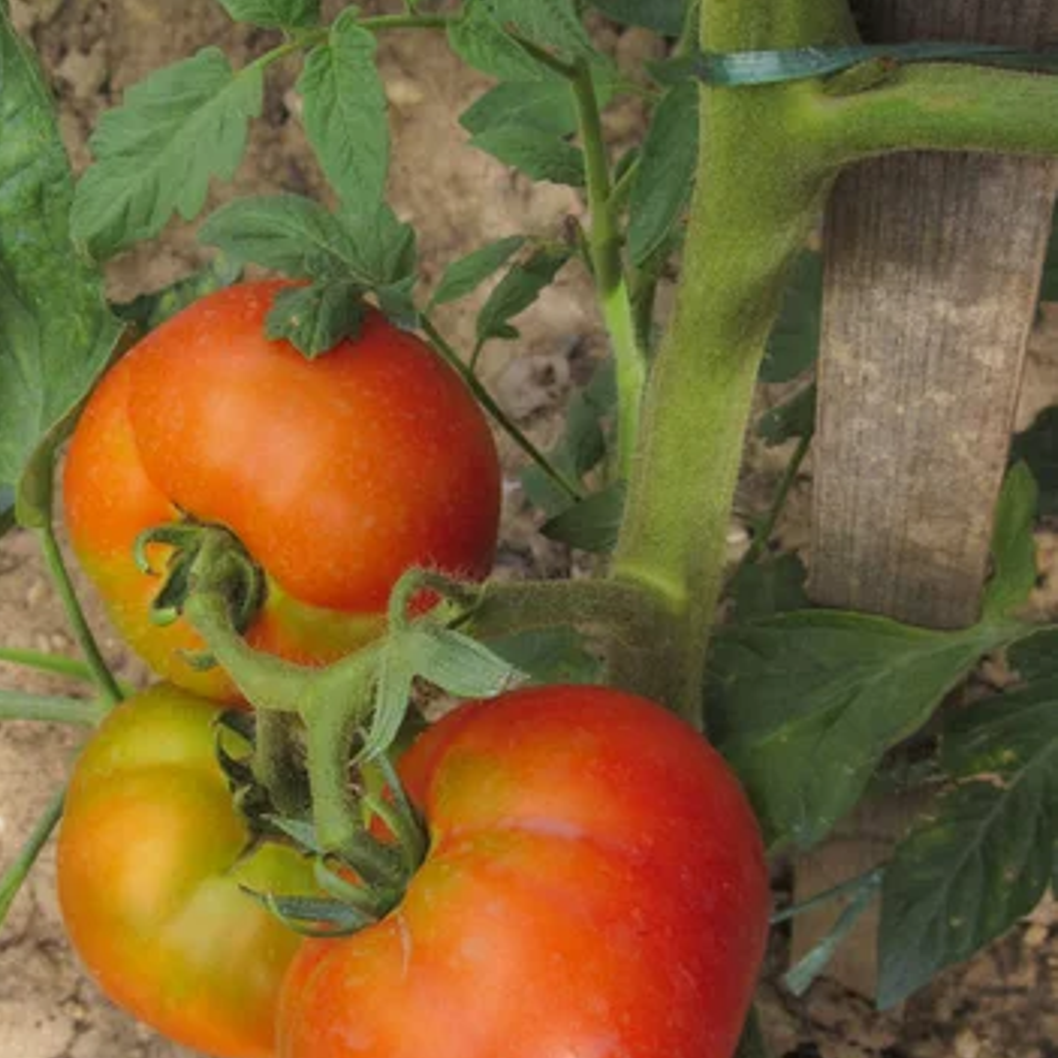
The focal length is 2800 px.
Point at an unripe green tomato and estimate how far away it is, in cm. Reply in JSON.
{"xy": [173, 881], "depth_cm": 43.9}
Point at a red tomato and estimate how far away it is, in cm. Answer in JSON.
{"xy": [535, 978], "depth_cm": 37.3}
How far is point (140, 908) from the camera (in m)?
0.439
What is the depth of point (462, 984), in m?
0.375
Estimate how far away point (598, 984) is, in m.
0.374
